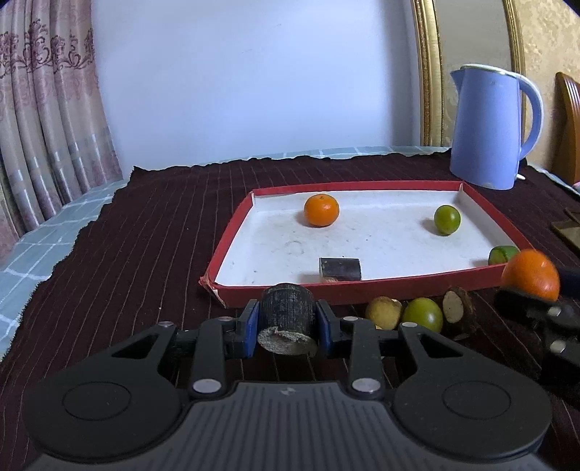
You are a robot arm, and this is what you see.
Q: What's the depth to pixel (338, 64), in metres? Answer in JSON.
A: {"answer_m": 0.710}
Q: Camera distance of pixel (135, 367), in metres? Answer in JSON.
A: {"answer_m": 0.062}
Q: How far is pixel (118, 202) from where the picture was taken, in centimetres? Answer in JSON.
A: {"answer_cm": 49.7}
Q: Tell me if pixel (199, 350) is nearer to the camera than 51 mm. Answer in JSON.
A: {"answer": false}
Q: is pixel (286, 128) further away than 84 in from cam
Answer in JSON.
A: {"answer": false}
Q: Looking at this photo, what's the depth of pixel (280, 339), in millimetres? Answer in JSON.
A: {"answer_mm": 123}
